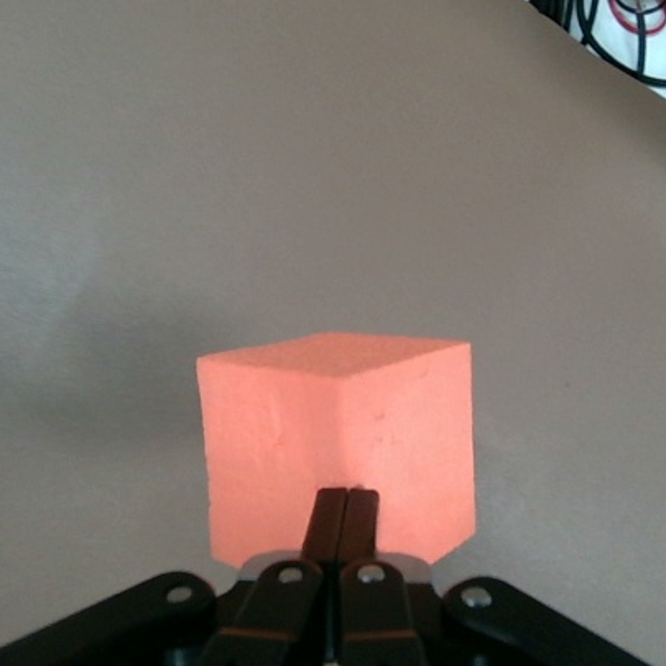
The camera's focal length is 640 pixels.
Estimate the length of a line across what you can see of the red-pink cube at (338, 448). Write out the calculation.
Real size ≈ 8.0 cm
Endpoints: (204, 452), (472, 446)
Size in pixels = √((472 − 204)² + (452 − 446)²) = 268 px
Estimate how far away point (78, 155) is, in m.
0.298
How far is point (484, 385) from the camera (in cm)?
34.0
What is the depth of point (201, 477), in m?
0.294
